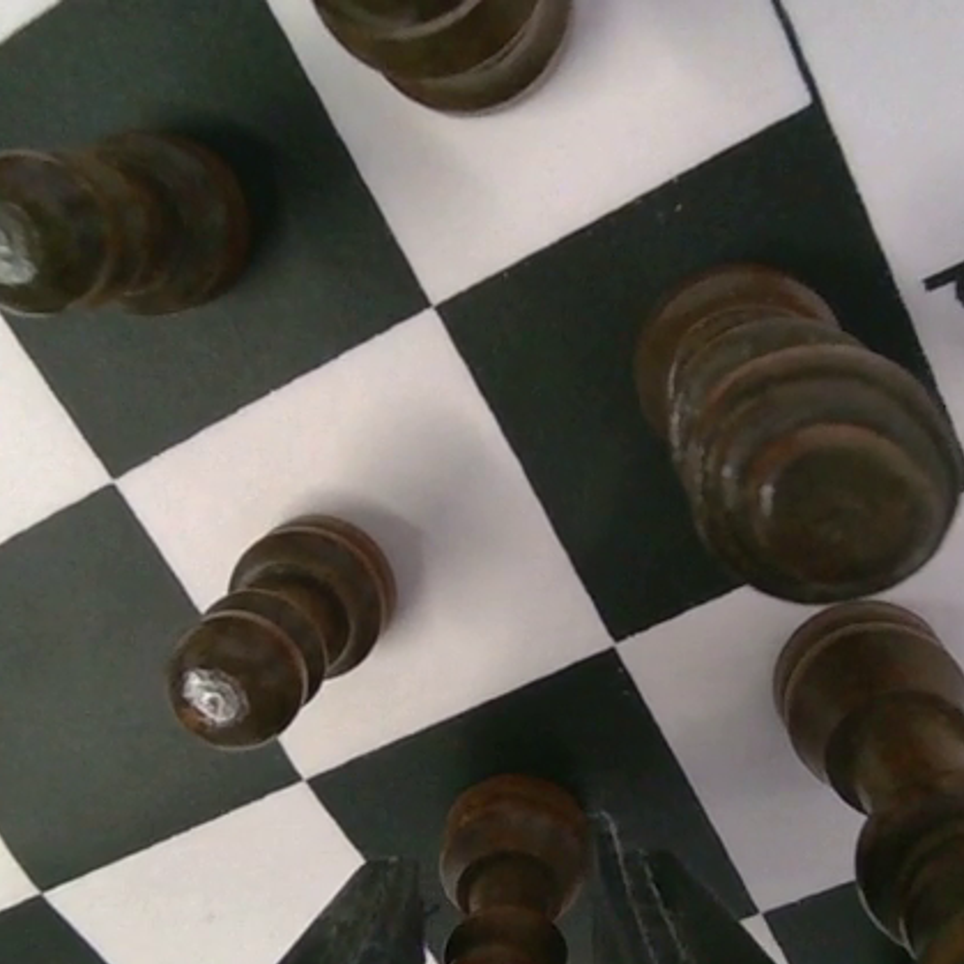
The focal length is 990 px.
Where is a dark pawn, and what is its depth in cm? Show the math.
Position in the image: (806, 431)
Edges: (698, 527), (874, 352)
Size in the image = √((874 - 698)² + (527 - 352)²) = 248 px
Actual size ≈ 1.2 cm
Distance = focal length · actual size / size in the image = 990 · 1.2 / 248 = 4.8 cm
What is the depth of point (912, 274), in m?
0.085
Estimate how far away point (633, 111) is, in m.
0.083
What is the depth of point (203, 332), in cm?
9.2
